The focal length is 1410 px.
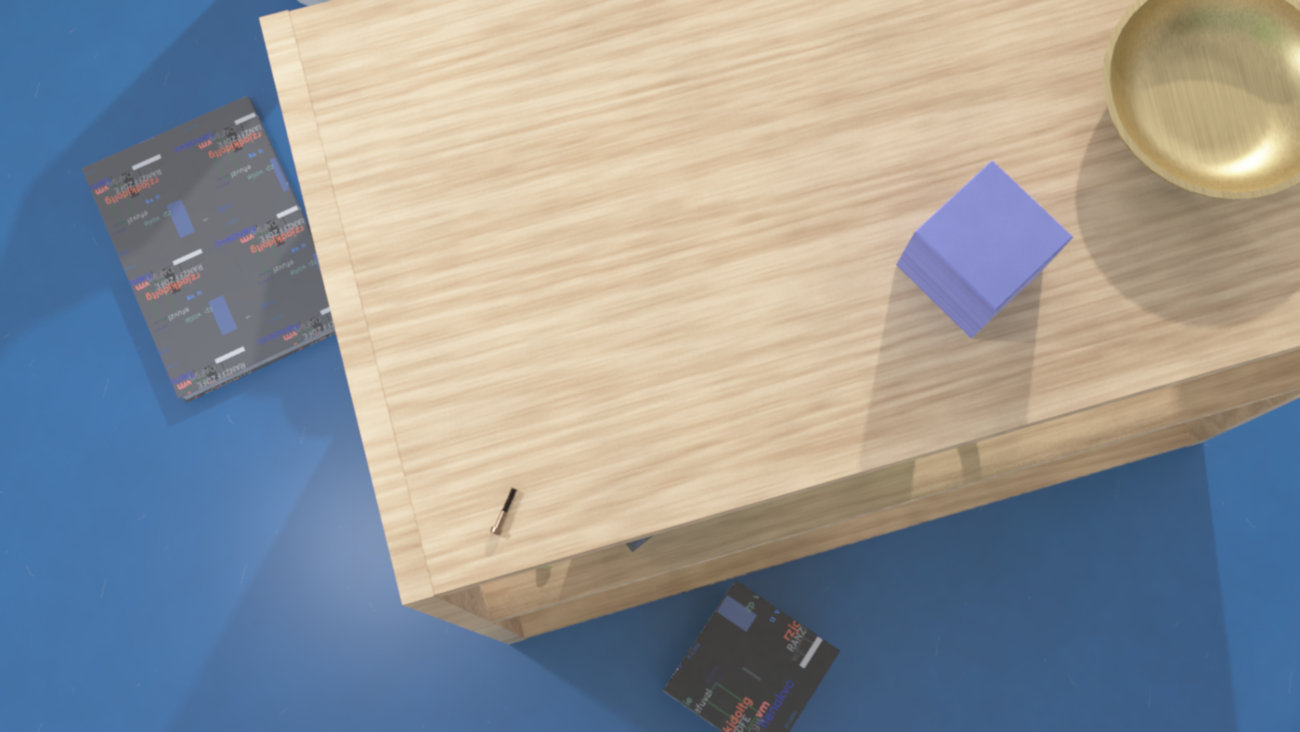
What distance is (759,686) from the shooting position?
0.90 meters

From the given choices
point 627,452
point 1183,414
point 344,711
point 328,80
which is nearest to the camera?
point 627,452

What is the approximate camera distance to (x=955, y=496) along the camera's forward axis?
3.294 feet

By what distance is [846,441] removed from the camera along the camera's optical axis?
58.6 cm

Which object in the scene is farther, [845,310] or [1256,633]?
[1256,633]

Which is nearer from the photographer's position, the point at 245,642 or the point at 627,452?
the point at 627,452

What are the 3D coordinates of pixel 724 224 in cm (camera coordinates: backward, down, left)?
(-60.8, -6.1, -3.2)

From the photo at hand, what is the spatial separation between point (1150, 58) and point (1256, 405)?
366mm

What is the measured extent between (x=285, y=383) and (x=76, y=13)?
1.145ft

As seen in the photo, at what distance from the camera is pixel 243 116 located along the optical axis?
3.503ft

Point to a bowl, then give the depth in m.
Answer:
(1209,93), 0.618 m

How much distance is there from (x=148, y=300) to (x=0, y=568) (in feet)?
0.71

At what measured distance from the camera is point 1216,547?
3.309 ft

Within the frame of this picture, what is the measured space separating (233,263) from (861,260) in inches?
23.32

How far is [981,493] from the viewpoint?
1005 mm

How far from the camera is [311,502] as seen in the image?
1017 millimetres

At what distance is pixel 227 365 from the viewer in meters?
1.02

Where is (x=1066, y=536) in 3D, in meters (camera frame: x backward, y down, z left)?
(-1.011, 0.122, -0.299)

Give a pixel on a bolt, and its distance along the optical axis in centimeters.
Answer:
(503, 513), 57.6 centimeters
